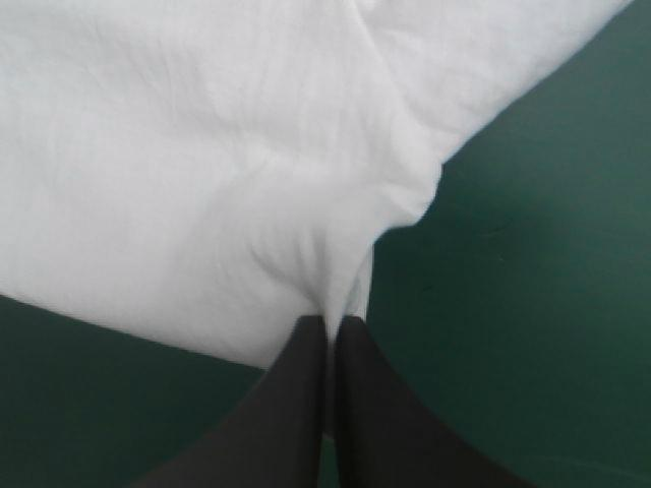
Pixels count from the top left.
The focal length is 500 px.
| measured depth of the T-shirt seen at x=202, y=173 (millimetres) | 162 |
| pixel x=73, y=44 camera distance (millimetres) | 162 |
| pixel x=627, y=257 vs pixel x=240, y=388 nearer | pixel x=627, y=257 |
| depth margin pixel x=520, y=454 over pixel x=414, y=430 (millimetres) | 103 |
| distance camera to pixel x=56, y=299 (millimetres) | 172 |
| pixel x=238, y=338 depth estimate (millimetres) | 160 |
